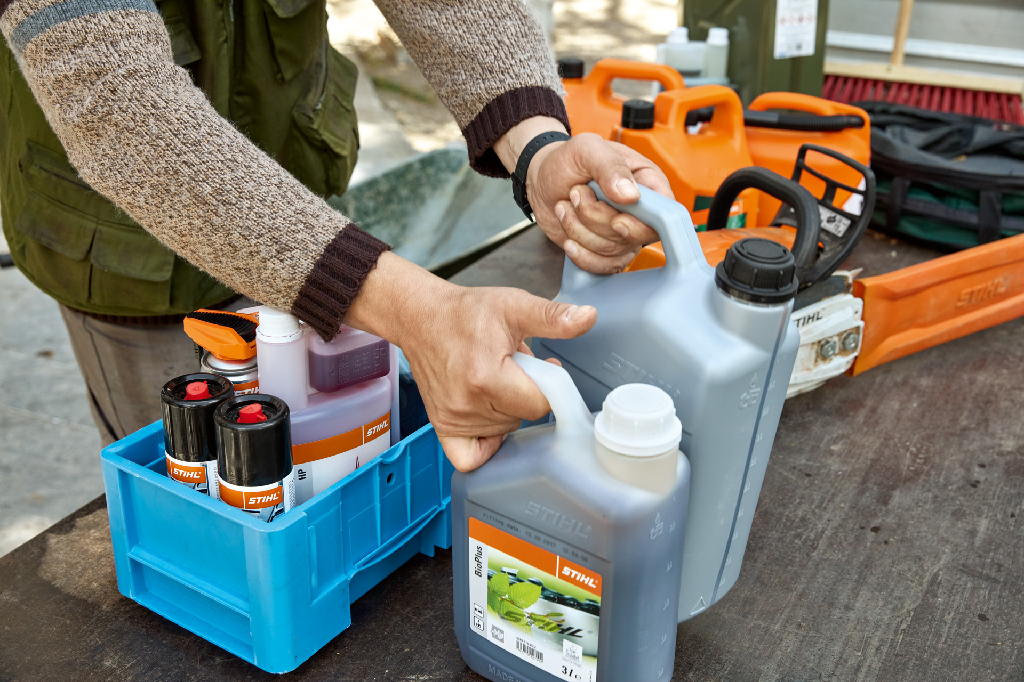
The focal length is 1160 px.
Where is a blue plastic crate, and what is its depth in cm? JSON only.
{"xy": [278, 556], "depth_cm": 85.5}
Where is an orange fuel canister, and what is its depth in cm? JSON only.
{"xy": [693, 148], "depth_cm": 147.6}
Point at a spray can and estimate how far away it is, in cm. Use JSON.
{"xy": [255, 455], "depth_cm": 84.3}
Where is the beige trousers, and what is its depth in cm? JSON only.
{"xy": [128, 368], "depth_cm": 131.1}
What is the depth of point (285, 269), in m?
0.86
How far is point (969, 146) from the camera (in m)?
1.76
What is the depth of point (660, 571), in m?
0.80
